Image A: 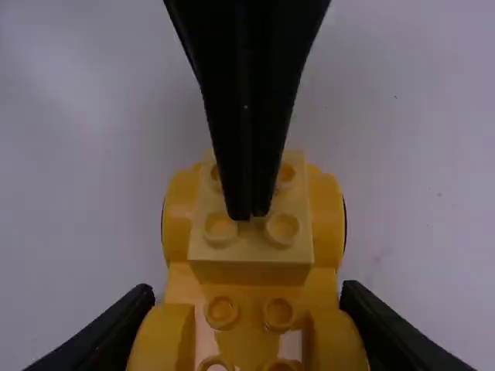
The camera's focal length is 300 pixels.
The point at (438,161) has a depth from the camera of 13.8 cm.
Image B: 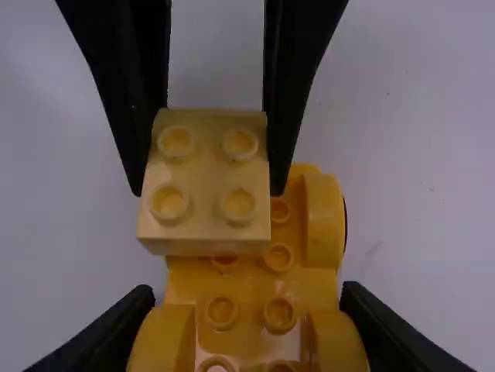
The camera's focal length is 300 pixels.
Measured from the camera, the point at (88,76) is 18.1 cm away.
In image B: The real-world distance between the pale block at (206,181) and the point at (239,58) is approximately 13.6 cm.
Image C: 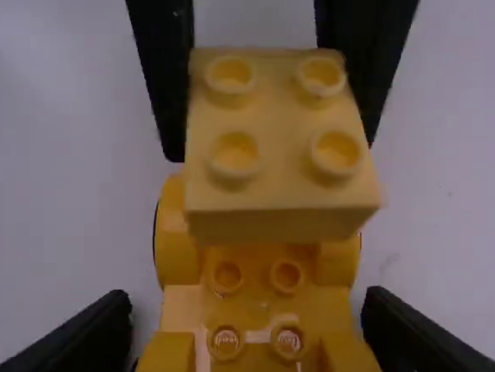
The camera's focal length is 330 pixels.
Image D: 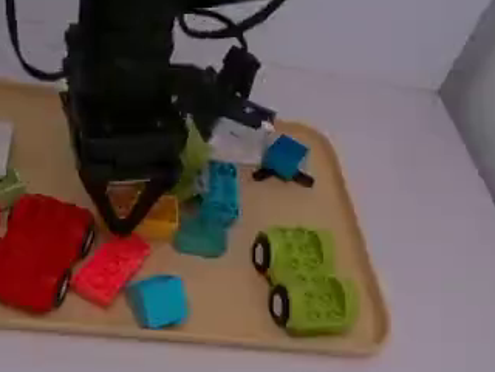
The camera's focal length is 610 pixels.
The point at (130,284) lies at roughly 42.9 cm from the camera.
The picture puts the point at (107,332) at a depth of 39.9 cm.
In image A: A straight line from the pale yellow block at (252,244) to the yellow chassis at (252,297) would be 1.9 cm long.
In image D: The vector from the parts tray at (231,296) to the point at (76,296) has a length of 11.6 cm.
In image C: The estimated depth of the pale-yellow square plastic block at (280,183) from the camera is 5.2 cm.
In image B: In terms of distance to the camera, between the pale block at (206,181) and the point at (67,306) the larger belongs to the point at (67,306).
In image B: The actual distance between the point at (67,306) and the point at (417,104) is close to 18.6 cm.
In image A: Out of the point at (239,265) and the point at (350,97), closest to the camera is the point at (239,265).
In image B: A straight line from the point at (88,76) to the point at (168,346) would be 17.3 cm long.
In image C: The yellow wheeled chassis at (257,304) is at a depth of 8.3 cm.
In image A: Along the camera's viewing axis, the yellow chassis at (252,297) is 8.1 cm out.
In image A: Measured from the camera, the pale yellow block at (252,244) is 7.2 cm away.
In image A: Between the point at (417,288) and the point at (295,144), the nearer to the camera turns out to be the point at (417,288).
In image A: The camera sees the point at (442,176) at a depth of 13.4 cm.
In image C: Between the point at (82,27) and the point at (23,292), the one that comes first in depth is the point at (23,292).
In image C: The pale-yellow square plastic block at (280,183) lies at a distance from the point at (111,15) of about 18.7 cm.
